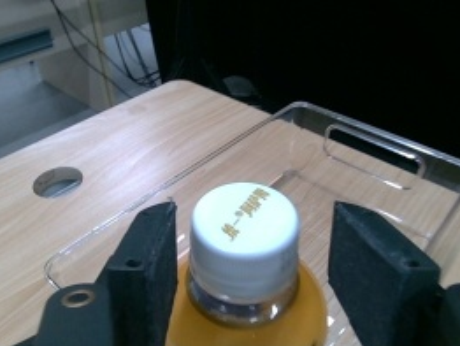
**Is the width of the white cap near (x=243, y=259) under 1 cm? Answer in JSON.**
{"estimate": false}

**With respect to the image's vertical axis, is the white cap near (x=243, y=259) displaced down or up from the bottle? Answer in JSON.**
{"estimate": "up"}

